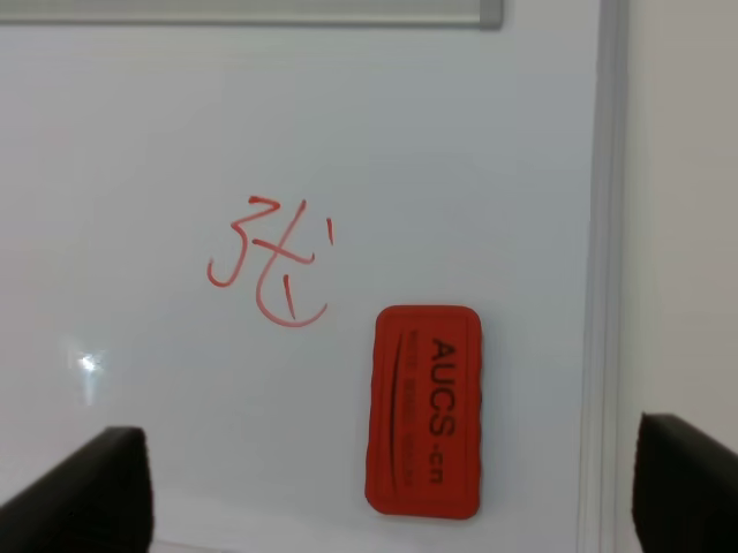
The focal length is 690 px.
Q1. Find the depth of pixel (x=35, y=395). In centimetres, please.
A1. Roughly 42.0 centimetres.

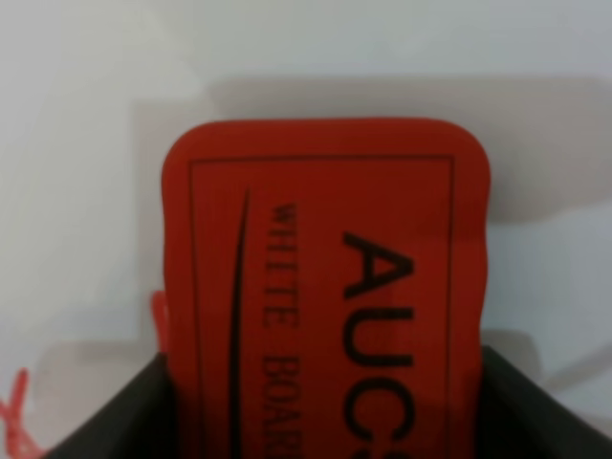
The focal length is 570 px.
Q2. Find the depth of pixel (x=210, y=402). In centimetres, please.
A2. Roughly 9.7 centimetres.

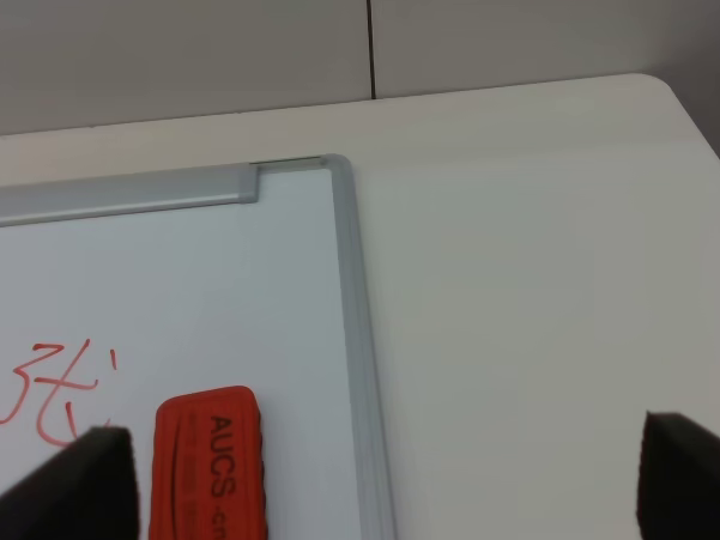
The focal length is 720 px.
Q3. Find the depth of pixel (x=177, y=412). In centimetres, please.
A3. Roughly 41.0 centimetres.

